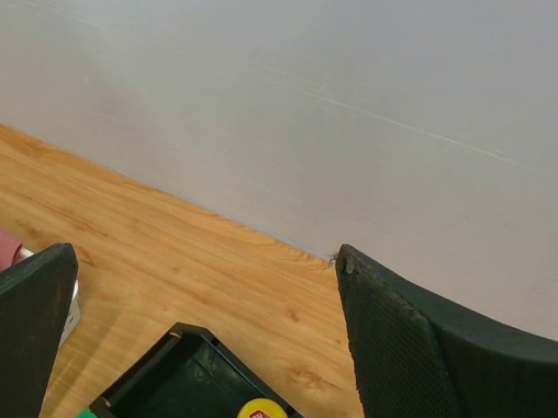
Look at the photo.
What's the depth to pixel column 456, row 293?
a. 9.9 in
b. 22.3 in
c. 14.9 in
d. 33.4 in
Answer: b. 22.3 in
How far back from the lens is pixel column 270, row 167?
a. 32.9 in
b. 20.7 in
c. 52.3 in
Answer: b. 20.7 in
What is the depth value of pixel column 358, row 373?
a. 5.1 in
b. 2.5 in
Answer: a. 5.1 in
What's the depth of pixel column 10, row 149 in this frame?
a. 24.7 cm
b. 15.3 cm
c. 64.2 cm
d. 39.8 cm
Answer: c. 64.2 cm
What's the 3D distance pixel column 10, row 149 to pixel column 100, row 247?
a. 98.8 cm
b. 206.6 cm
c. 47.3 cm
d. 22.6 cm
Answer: d. 22.6 cm
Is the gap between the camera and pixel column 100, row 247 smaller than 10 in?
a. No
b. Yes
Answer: a. No
